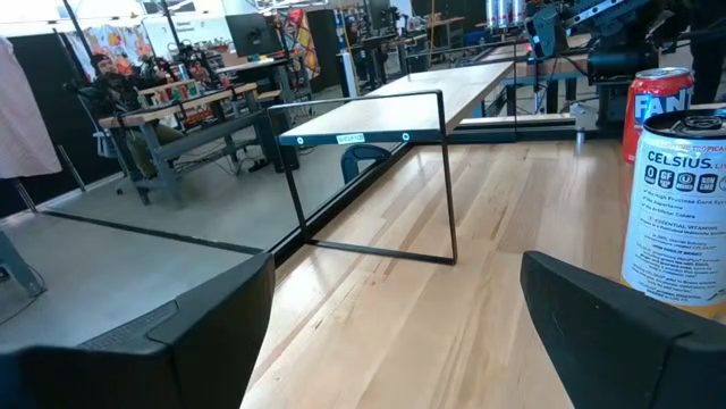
(1) I'd like to know the distance between the surface at (317,170) and the surface at (245,178). In feet, please. Roughly is fine. Spell it out.
Solution: Three feet
(2) Does the surface at (245,178) fall at a range of less than 20 feet from the camera? Return a boolean.
Solution: True
(3) Work out how far the surface at (185,114) is from the camera's viewpoint. In feet, please. Roughly is fine. Spell it out.
Solution: Nine feet
(4) What's the camera's distance to the surface at (178,97) (feet)? Roughly is fine. Spell it out.
Solution: Nine feet
(5) Okay, the surface at (408,211) versus the surface at (447,113): which one's closer to the camera?
Solution: The surface at (447,113)
(6) What is the distance between the camera and the surface at (317,170) (feet)? Roughly is fine. Spell it out.
Solution: Eleven feet
(7) What's the spatial distance between the surface at (408,211) and the surface at (178,97) (feet)? Roughly is fine. Spell it out.
Solution: Nine feet
